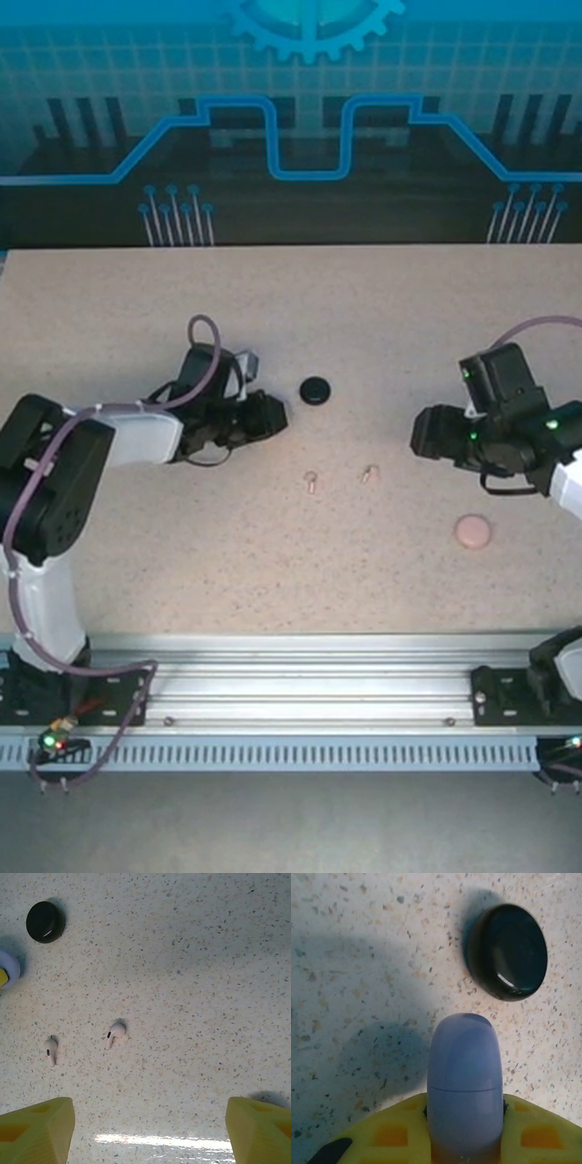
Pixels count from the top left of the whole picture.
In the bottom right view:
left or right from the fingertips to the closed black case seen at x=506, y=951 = right
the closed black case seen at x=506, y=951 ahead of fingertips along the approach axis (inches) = 2.2
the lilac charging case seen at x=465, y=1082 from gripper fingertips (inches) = 1.2
